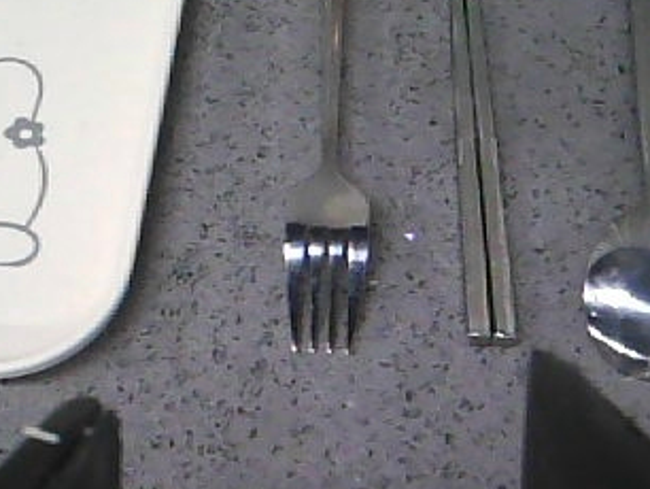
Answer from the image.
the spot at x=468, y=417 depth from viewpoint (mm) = 283
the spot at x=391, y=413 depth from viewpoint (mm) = 282
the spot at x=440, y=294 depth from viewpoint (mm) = 299
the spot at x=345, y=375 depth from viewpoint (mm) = 286
